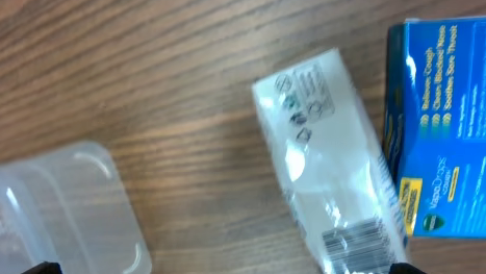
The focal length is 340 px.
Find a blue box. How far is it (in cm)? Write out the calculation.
Position in the image: (470, 122)
Opposite edges: (469, 18), (469, 237)
Apparent size = 237 - 18 = 219 px
Actual size ≈ 11.0 cm
Depth = focal length × actual size / apparent size = 340 × 11.0 / 219 = 17.1 cm
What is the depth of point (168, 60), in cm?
21.2
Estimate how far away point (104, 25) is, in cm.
21.4
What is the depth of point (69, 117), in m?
0.237
